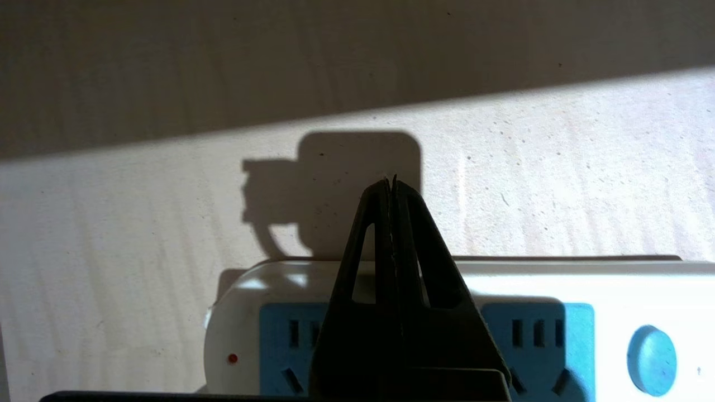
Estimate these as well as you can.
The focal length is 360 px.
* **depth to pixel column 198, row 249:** 14.0 cm
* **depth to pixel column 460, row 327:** 7.5 cm
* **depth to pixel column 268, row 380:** 12.6 cm
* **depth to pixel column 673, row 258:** 13.1 cm
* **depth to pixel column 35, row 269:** 14.2 cm
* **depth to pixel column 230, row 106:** 13.9 cm
